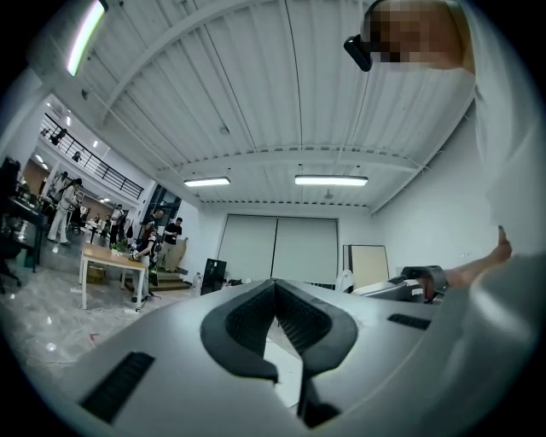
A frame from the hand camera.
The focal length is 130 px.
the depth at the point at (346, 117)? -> Depth: 129.9 cm.
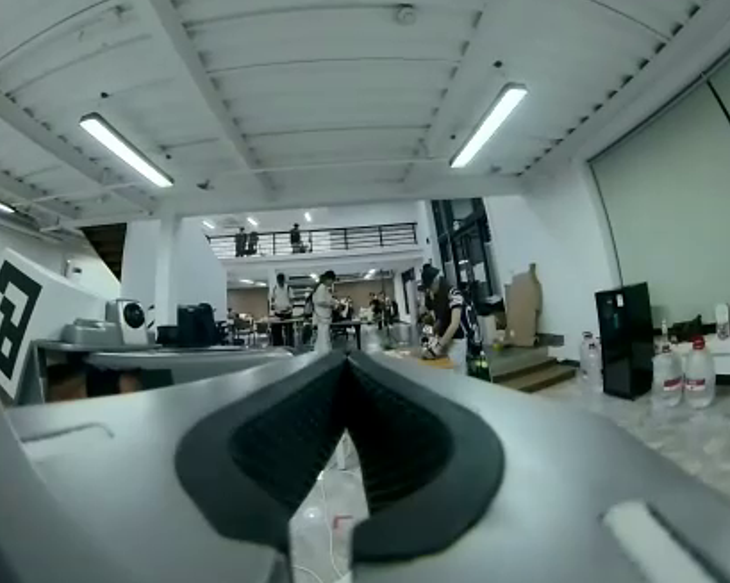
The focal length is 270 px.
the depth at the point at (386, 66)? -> Depth: 156.2 cm.
